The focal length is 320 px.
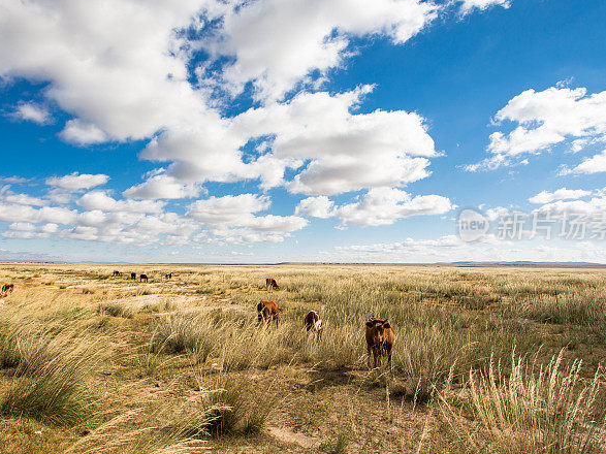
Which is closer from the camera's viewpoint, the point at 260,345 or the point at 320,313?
the point at 260,345

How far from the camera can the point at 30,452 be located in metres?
3.03

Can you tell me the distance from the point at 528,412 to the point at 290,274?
4434cm

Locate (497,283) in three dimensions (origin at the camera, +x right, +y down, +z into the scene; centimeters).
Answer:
(1829, 555, 3288)

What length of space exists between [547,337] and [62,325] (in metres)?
13.8

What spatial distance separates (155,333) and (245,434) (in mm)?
5467

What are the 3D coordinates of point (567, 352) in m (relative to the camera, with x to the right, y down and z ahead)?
(6.80, 3.31, 9.12)

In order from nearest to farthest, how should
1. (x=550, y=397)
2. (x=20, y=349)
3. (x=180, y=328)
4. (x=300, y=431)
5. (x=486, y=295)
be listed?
(x=550, y=397), (x=300, y=431), (x=20, y=349), (x=180, y=328), (x=486, y=295)

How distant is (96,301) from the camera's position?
15.8 m

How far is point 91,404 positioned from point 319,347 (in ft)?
15.5

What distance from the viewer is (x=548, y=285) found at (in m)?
30.0

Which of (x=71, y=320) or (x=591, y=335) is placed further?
(x=591, y=335)

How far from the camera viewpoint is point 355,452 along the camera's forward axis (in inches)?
150

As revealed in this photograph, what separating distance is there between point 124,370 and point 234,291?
19.5m

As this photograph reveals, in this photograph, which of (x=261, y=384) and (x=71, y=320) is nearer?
(x=261, y=384)

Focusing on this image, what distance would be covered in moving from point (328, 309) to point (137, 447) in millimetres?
12019

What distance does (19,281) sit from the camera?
31170 mm

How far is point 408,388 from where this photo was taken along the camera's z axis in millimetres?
5326

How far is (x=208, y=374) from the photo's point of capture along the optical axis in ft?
20.5

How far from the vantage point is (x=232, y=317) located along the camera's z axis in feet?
38.6

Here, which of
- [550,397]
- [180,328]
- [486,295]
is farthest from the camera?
[486,295]

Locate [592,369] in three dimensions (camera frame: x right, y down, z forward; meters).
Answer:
(6.30, 3.19, 7.77)

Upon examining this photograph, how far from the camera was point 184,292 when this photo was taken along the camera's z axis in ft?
80.1
